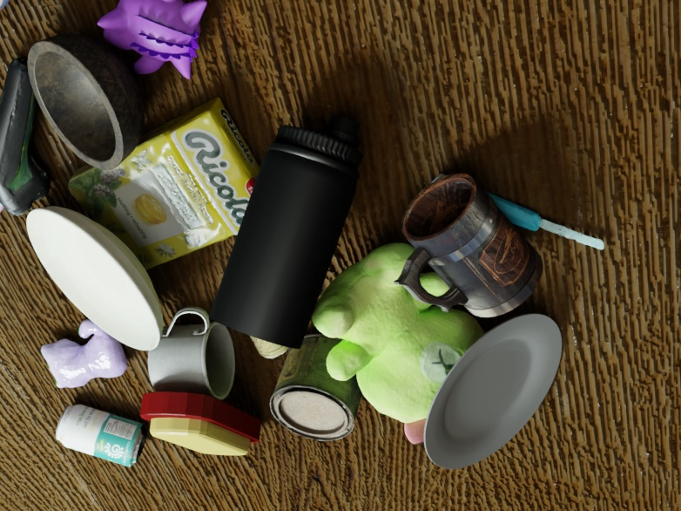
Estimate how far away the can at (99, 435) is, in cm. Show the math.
Opposite edges: (58, 421), (141, 447)
Actual span: about 10.6 cm
Apparent span = sqrt((141 - 58)^2 + (447 - 421)^2) = 87 px
Focal length: about 800 px
Depth = focal length * actual span / apparent span = 800 * 10.6 / 87 = 97.5 cm
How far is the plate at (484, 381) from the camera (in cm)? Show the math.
Opposite edges: (552, 319), (431, 462)
Actual span: about 18.1 cm
Apparent span = sqrt((552 - 431)^2 + (462 - 319)^2) = 187 px
Depth = focal length * actual span / apparent span = 800 * 18.1 / 187 = 77.4 cm
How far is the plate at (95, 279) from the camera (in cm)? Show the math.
Opposite edges: (29, 212), (159, 342)
Actual span: about 18.6 cm
Apparent span = sqrt((159 - 29)^2 + (342 - 212)^2) = 184 px
Depth = focal length * actual span / apparent span = 800 * 18.6 / 184 = 80.9 cm
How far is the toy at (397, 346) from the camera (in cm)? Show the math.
Opposite edges: (330, 282), (450, 372)
Actual span: about 14.4 cm
Apparent span = sqrt((450 - 330)^2 + (372 - 282)^2) = 150 px
Depth = focal length * actual span / apparent span = 800 * 14.4 / 150 = 76.8 cm
